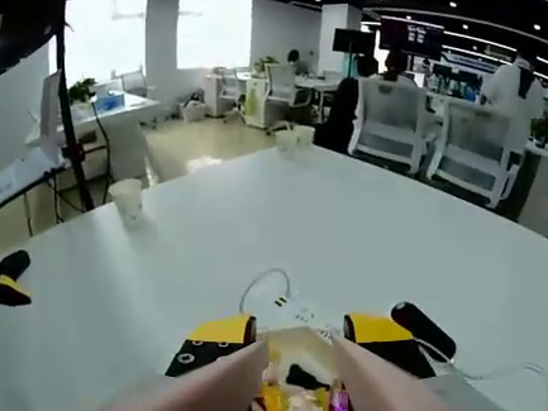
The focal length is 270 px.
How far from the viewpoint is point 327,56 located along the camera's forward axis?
5074 millimetres

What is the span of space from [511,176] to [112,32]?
510.8 centimetres

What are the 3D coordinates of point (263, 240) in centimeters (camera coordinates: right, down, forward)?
(-1.9, 6.6, 49.7)

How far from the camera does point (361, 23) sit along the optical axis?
4.772 metres

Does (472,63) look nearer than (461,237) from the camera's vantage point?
No

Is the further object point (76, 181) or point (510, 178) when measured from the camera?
point (510, 178)

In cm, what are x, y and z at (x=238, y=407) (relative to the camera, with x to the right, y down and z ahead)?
(-1.4, 6.8, 7.1)

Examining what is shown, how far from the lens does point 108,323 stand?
12.31 inches

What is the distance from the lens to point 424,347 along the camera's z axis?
278mm

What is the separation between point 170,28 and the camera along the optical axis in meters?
3.638

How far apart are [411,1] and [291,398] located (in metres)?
5.849

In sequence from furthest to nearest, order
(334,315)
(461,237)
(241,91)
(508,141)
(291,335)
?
(241,91) > (508,141) > (461,237) > (334,315) > (291,335)

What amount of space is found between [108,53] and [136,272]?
14.441 ft

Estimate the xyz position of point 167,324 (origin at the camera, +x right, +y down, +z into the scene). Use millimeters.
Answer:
(-151, 167, 329)

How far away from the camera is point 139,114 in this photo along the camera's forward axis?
177.7 centimetres

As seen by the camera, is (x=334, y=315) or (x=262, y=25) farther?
(x=262, y=25)

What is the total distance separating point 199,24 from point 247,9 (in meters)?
1.137

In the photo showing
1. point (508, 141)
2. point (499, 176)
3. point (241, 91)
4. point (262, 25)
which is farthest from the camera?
point (262, 25)

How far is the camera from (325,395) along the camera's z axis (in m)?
0.240

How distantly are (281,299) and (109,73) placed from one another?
4544 millimetres

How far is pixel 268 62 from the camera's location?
3.407m

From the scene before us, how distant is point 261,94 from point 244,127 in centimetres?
63.1

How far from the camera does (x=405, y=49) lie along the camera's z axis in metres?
1.897
